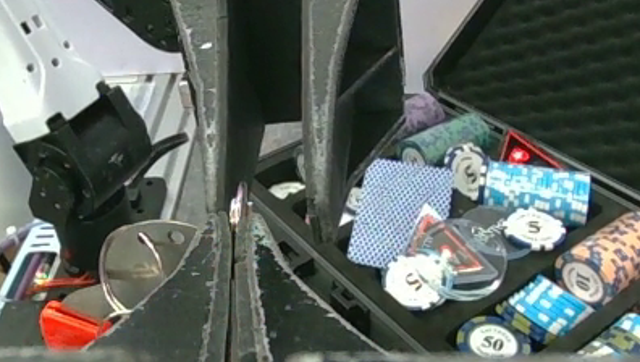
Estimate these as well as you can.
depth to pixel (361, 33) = 216 millimeters
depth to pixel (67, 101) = 459 millimeters
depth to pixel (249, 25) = 222 millimeters
